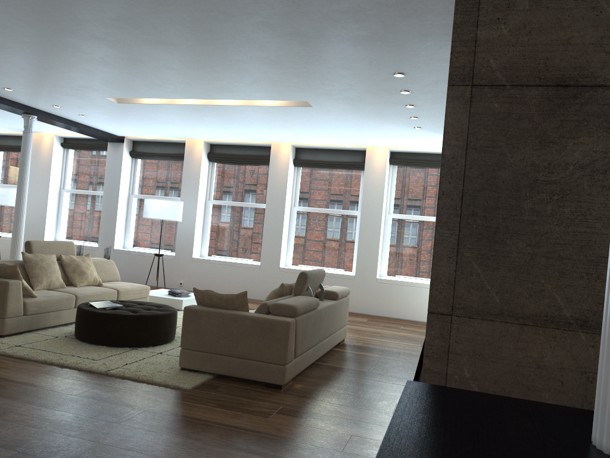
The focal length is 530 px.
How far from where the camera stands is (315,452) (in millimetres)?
3215

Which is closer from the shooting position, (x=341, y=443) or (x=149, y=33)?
(x=341, y=443)

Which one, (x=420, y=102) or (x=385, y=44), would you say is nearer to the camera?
(x=385, y=44)

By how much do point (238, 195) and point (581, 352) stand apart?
894 centimetres

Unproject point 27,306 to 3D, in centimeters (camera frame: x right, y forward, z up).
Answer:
(-290, 551, -80)

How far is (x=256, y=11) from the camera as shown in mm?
4066

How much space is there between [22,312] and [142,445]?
3110 mm

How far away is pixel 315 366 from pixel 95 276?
11.3 feet

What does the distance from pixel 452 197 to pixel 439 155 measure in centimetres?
748

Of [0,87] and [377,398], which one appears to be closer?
[377,398]

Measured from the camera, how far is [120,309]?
5.58 metres

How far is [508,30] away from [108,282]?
6634mm

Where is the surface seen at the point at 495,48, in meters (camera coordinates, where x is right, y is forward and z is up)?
(0.83, 2.29, 0.78)

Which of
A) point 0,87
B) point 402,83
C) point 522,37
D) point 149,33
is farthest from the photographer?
point 0,87

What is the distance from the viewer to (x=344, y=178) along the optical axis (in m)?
10.1

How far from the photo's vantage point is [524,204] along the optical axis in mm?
2233

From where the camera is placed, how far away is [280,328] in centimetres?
443

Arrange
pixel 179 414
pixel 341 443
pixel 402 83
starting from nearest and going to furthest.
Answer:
pixel 341 443, pixel 179 414, pixel 402 83

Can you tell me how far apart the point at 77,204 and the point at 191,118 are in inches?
189

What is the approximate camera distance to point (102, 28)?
4.76 metres

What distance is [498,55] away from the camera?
90.0 inches

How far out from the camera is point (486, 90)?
229 cm

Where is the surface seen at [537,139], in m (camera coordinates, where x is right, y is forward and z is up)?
(0.98, 2.23, 0.38)
